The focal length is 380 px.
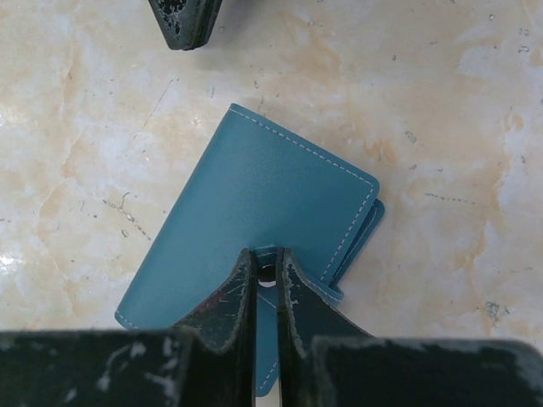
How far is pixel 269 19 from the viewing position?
0.550 feet

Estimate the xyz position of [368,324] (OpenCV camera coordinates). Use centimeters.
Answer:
(4.5, 5.5, 17.4)

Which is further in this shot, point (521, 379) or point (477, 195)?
point (477, 195)

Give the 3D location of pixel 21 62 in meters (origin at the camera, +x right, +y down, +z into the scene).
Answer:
(-0.116, -0.065, 0.179)

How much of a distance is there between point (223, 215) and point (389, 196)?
7.4 centimetres

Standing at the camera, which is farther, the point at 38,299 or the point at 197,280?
the point at 38,299

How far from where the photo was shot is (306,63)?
0.168 m

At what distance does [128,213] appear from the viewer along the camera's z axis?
0.180 meters

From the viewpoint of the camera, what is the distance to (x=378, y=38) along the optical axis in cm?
16.4

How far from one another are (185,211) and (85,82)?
0.081 meters

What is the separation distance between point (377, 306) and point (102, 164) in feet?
0.468

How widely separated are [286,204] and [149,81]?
0.283 ft

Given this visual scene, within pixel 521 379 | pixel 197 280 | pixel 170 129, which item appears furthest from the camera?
pixel 170 129

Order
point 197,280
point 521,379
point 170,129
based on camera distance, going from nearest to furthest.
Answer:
point 521,379, point 197,280, point 170,129

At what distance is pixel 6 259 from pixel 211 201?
0.114 metres

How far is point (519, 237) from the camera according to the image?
165 millimetres

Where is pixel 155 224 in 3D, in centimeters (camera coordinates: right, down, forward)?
(-5.4, 1.0, 18.0)

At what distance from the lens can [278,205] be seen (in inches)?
5.87

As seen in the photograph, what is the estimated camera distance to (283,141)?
0.488ft

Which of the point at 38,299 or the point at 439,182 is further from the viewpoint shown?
the point at 38,299

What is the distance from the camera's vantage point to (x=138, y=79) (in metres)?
0.175

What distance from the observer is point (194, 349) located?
3.9cm

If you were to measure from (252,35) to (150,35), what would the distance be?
4.6 cm
